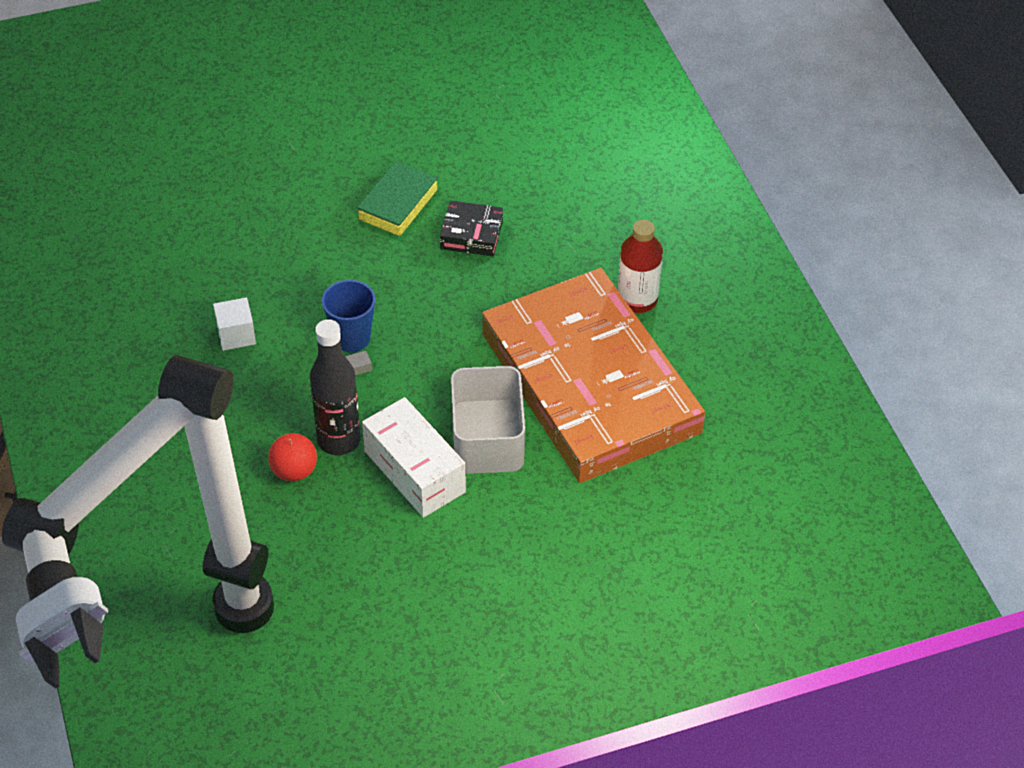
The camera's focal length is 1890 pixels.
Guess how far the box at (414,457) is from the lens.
2.50 m
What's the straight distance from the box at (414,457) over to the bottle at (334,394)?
0.13 m
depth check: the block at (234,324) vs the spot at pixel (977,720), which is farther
the block at (234,324)
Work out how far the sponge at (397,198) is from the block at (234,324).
0.35 m
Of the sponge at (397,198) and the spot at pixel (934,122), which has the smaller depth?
the sponge at (397,198)
